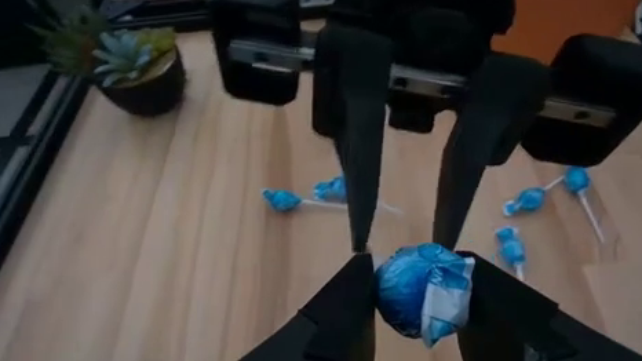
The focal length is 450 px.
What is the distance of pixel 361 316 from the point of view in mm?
73

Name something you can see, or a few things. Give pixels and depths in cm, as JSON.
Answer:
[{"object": "blue lollipop", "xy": [420, 288], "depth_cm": 8.4}]

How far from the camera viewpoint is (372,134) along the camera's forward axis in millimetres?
159

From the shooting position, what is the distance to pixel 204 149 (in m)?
0.514

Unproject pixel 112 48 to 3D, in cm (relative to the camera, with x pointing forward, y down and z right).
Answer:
(49.0, -13.7, -21.5)

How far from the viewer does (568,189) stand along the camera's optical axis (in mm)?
410

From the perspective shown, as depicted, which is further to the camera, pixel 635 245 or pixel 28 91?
pixel 28 91

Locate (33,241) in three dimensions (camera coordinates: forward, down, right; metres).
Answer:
(0.461, 0.061, -0.280)

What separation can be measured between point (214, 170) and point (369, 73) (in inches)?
13.84

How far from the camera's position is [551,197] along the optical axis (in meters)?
0.407

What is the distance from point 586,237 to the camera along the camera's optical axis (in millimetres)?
375

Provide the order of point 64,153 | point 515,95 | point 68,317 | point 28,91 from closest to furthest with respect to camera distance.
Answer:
point 515,95 → point 68,317 → point 64,153 → point 28,91

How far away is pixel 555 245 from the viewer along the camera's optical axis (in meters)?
0.374

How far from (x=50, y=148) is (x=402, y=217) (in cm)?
40.8

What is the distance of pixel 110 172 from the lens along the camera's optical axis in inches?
20.03

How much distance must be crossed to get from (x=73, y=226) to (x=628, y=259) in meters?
0.523

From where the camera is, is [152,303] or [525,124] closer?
[525,124]

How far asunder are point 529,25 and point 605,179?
0.183 m
